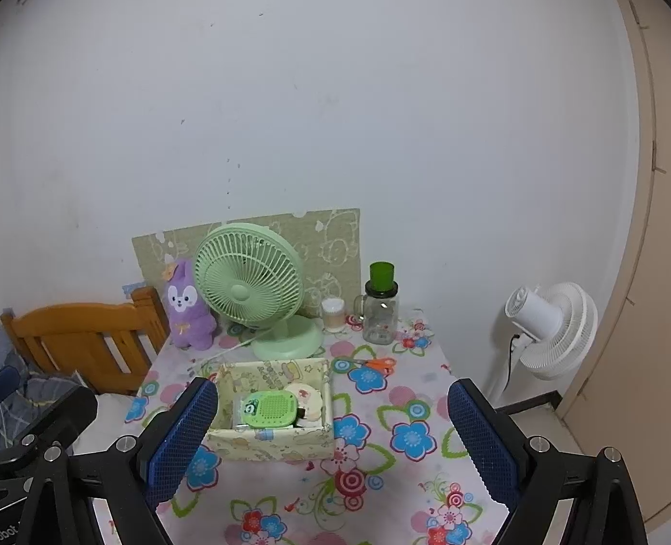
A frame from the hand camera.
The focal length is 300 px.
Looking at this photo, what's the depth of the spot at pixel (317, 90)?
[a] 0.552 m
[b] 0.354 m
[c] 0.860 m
a
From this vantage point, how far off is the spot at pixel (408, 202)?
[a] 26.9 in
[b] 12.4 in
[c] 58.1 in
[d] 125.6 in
a
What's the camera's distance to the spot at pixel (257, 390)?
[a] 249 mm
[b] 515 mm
b
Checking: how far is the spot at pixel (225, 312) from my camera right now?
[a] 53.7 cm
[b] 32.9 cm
a
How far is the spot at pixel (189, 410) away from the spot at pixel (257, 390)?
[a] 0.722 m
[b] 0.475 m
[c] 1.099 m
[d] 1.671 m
b
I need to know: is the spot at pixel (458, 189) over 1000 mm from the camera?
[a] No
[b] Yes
a
